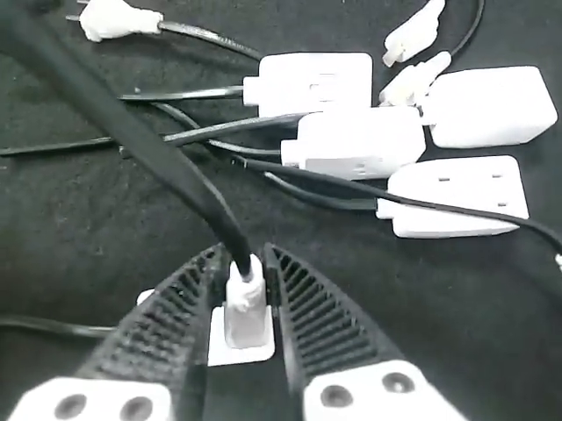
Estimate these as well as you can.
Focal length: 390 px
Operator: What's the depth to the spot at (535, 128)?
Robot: Depth: 0.191 metres.
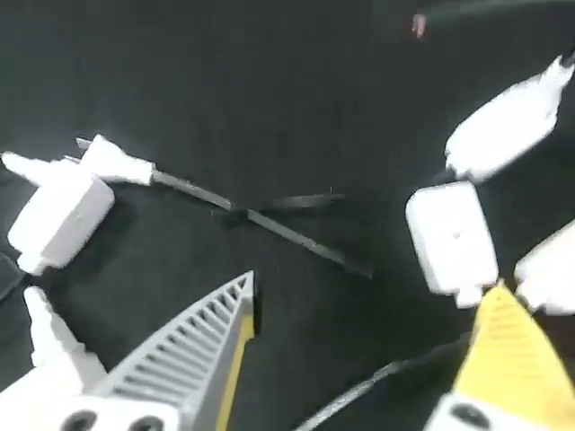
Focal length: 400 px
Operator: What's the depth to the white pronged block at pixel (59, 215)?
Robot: Depth: 0.208 metres.
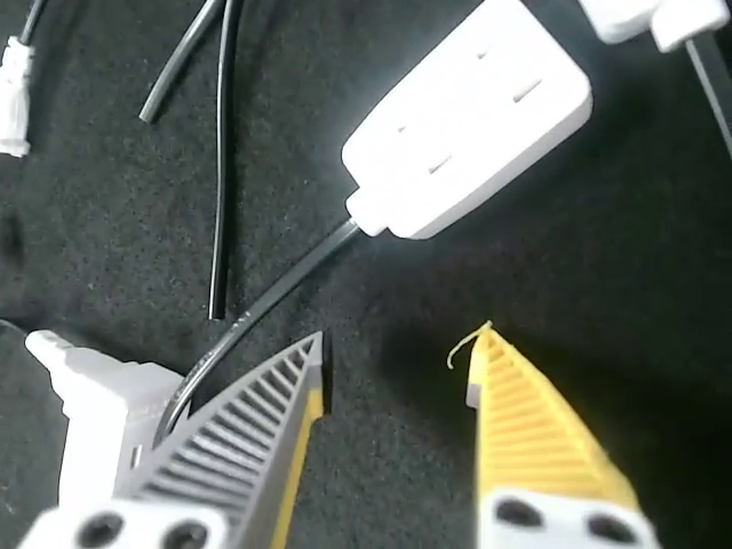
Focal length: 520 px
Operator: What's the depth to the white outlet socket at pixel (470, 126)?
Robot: Depth: 0.123 metres.
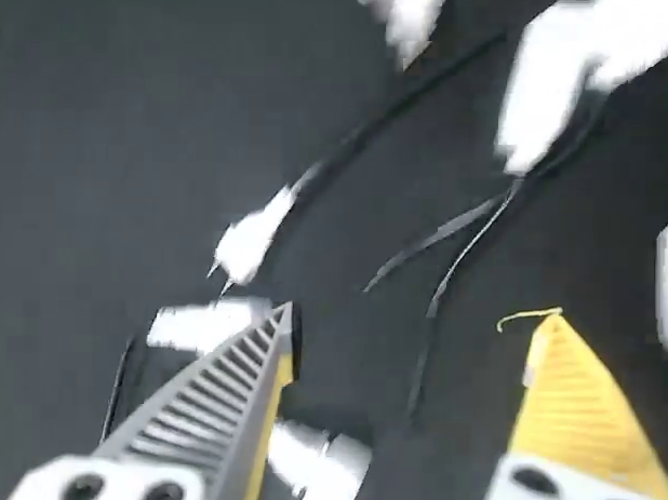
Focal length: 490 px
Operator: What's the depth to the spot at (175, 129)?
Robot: Depth: 0.326 metres.
